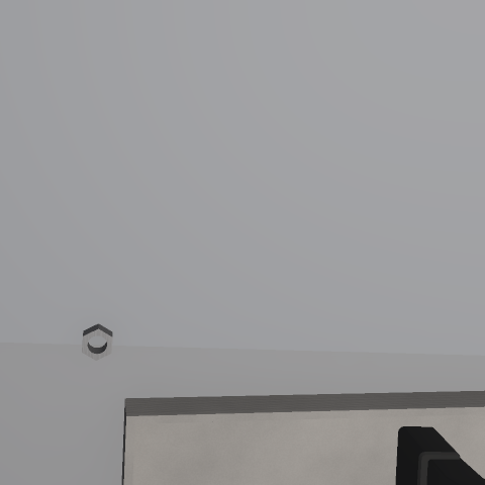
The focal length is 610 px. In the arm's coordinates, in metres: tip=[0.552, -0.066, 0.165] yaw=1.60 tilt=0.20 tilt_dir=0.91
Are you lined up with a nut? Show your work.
Nut: pixel (97, 351)
Going straight down, the gripper lands at: (147, 314)
Gap right in the image ~ -0.022 m
Gap up in the image ~ -0.015 m
Image right, in the arm's axes = (cos(yaw), sin(yaw)) = (cos(1.60), sin(1.60)) = (-0.029, 1.000)
Image up, in the arm's axes = (-sin(yaw), cos(yaw)) = (-1.000, -0.029)
Move = gap right * image right + gap up * image up = -0.022 * (-0.029, 1.000) + (-0.015) * (-1.000, -0.029) = (0.016, -0.022) m
Target = tip + move = (0.552, -0.066) + (0.016, -0.022) = (0.568, -0.088) m
Length of the move = sqrt(0.016**2 + (-0.022)**2) = 0.027 m
Lined up (within 0.02 m)? 0.027 >= 0.02, so no
